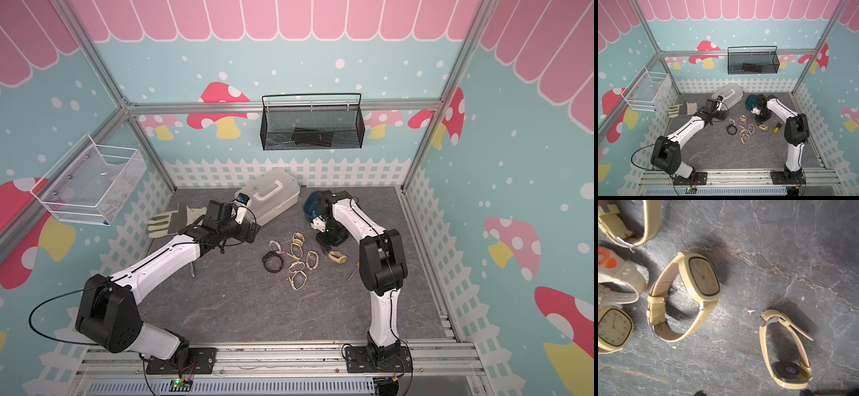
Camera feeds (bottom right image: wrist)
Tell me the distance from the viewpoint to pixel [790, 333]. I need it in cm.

It's 15.5 centimeters away.

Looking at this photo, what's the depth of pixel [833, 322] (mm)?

Somewhere near 142 millimeters.

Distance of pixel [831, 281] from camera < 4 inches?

no

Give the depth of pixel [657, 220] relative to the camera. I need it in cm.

It's roughly 13.0 centimeters from the lens.

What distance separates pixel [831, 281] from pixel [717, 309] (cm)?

About 10.3 centimeters, straight-line.

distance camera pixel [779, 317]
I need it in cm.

The camera is 13.3 centimeters from pixel [779, 317].

